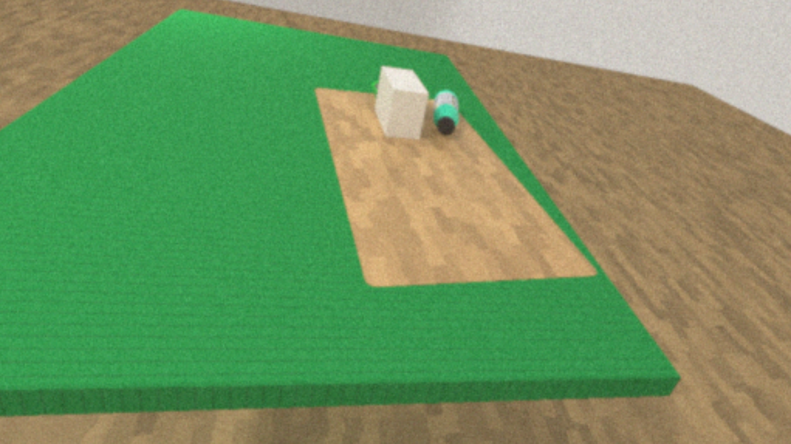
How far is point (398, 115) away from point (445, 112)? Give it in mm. 96mm
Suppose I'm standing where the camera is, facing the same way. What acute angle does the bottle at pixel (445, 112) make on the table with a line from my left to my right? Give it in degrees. 85 deg
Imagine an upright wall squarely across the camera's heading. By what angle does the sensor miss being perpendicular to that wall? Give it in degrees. 57 deg
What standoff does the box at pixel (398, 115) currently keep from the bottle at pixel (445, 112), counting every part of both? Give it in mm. 31mm
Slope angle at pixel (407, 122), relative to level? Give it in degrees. 90 deg
